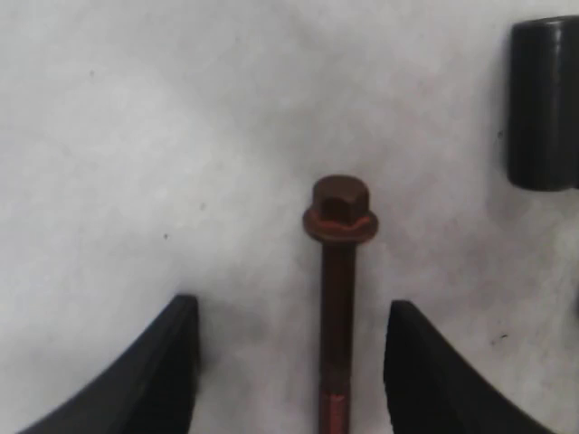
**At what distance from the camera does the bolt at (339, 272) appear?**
106 millimetres.

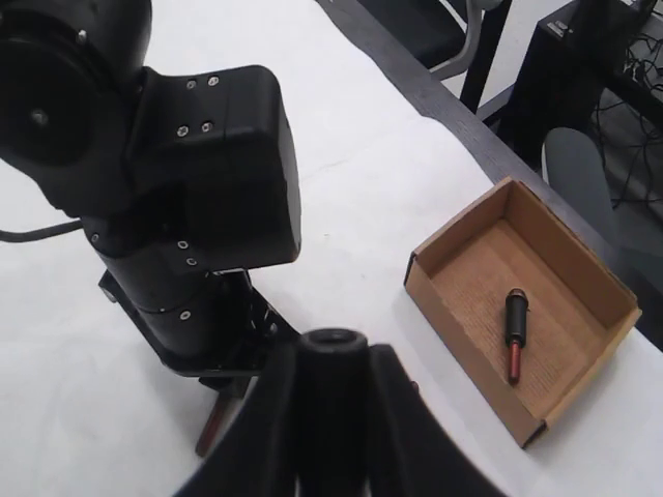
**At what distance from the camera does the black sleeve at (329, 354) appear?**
104 millimetres.

